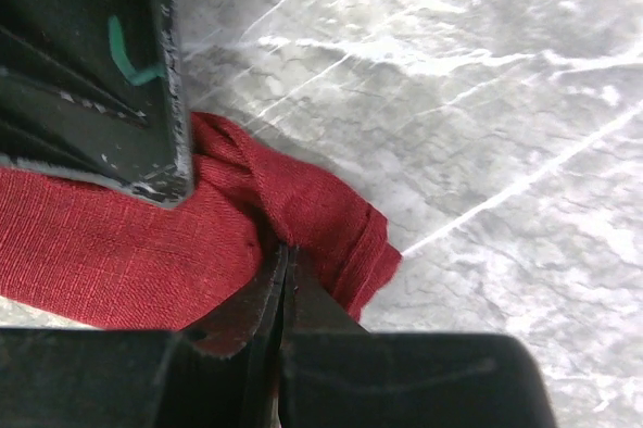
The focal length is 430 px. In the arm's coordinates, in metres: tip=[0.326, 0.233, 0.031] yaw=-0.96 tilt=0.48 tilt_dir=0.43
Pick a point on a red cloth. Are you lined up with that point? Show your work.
Red cloth: at (93, 255)
Going straight down, the gripper lands at: (285, 233)
Offset right in the image: about -0.069 m
Offset up in the image: about -0.001 m
Image right, in the arm's axes = (cos(yaw), sin(yaw)) = (cos(-0.96), sin(-0.96)) = (0.574, -0.819)
Image up, in the arm's axes = (-sin(yaw), cos(yaw)) = (0.819, 0.574)
Move = offset right * image right + offset up * image up = -0.069 * (0.574, -0.819) + (-0.001) * (0.819, 0.574) = (-0.040, 0.056) m
Target = tip + move = (0.326, 0.233) + (-0.040, 0.056) = (0.286, 0.289) m
Length of the move = sqrt((-0.040)^2 + 0.056^2) = 0.069 m
Lined up (within 0.02 m)? 0.069 >= 0.02, so no
